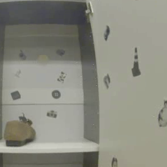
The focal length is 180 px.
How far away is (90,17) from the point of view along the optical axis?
59.7 centimetres

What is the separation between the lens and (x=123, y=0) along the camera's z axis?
36.8 cm

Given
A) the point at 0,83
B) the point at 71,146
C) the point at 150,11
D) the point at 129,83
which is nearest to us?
the point at 150,11

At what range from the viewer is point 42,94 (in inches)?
30.29

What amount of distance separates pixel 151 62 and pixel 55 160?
0.622 m

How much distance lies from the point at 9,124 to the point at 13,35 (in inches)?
21.09

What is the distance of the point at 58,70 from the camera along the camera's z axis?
81.8 cm

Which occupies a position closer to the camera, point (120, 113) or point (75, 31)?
point (120, 113)

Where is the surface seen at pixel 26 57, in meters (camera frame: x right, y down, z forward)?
(-0.249, -0.141, 0.803)

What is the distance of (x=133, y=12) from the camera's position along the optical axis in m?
0.338

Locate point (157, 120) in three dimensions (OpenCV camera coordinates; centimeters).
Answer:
(12.5, 6.1, 28.0)

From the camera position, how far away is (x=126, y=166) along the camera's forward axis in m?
0.345

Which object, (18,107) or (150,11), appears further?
(18,107)

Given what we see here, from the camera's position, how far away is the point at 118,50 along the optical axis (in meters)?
0.427

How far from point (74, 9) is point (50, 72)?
13.31 inches

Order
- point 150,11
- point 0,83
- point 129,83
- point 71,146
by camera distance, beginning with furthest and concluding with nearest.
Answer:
1. point 0,83
2. point 71,146
3. point 129,83
4. point 150,11

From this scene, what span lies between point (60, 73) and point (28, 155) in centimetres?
43.5

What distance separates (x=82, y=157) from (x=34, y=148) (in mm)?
322

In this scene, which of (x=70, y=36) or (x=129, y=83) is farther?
(x=70, y=36)

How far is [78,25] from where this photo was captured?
2.864ft

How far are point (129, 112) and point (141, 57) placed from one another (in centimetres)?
13.0

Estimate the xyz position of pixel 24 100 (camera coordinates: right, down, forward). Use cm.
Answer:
(-24.8, 7.9, 74.5)

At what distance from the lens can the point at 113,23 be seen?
0.436 meters
